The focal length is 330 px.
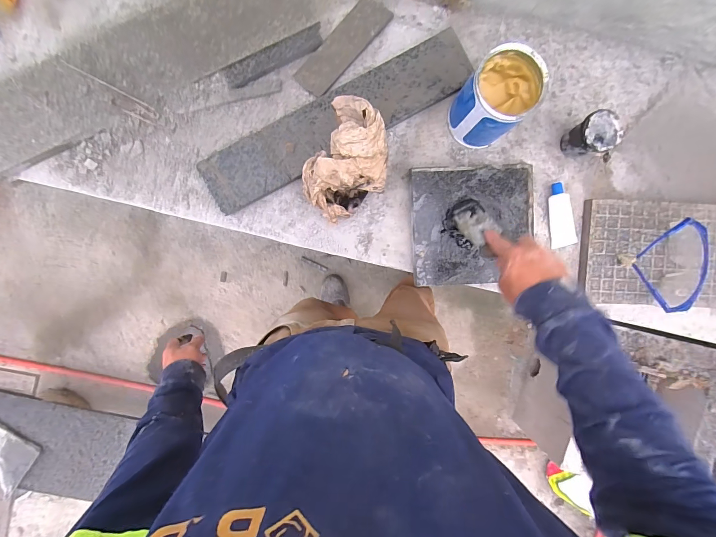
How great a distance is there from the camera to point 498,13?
545 mm

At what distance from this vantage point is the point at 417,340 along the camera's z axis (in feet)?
1.845

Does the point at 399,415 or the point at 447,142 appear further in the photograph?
the point at 447,142

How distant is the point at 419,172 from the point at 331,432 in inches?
16.57

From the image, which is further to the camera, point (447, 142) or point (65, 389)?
point (65, 389)

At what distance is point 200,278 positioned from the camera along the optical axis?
4.144 ft

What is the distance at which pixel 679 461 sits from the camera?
10.84 inches

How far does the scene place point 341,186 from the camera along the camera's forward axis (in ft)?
1.483

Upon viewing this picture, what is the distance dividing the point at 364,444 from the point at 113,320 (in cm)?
135.2

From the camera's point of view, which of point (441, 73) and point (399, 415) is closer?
point (399, 415)

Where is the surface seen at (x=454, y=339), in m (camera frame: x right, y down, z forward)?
(0.393, 0.289, 1.340)

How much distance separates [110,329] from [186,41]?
1.139 m

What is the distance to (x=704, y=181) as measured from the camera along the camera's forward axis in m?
0.582

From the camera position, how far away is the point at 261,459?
0.747ft

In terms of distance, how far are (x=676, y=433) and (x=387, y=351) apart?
0.275 metres

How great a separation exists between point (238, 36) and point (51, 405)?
1198 mm

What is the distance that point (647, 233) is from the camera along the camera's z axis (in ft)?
1.834

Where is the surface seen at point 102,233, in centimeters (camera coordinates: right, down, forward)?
(-93.9, -12.8, 120.5)

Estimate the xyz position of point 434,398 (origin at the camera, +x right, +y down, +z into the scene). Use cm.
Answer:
(7.7, 13.1, 33.1)

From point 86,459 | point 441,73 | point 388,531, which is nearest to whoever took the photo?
point 388,531

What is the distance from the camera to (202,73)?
0.516 m

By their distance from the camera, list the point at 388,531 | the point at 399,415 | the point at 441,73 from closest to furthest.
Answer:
the point at 388,531
the point at 399,415
the point at 441,73

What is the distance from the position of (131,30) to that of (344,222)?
438mm
